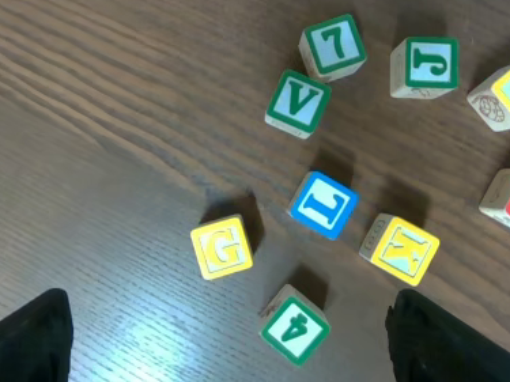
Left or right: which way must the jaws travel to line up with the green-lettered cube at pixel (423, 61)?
right
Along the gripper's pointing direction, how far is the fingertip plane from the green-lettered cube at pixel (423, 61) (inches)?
7.2 inches
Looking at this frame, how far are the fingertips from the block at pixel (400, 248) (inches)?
7.2 inches
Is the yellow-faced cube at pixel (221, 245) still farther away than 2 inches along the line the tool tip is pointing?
yes
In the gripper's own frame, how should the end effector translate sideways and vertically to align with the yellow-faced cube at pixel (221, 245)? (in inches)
0.1 inches to the left; 3.3 inches down
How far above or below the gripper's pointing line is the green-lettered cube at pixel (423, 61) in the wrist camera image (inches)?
0.4 inches up
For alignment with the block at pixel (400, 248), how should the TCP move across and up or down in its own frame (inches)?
3.9 inches to the right; 3.2 inches down
